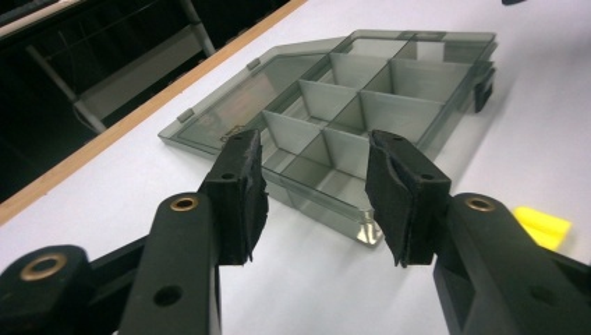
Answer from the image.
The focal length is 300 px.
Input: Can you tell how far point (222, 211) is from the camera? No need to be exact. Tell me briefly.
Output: About 8 centimeters from the camera.
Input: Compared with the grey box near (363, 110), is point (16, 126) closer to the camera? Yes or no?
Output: no
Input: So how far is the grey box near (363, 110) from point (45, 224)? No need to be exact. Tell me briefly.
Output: About 32 centimeters apart.
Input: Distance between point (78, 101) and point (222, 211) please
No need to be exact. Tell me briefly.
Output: Just about 168 centimeters.
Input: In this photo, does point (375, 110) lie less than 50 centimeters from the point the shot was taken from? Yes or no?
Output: yes
